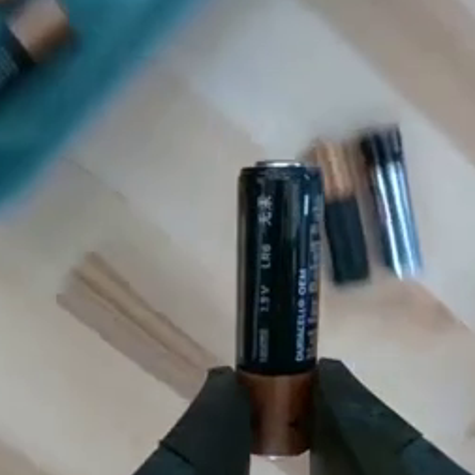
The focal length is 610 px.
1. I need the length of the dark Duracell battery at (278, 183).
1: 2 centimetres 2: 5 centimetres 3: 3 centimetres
2: 5 centimetres
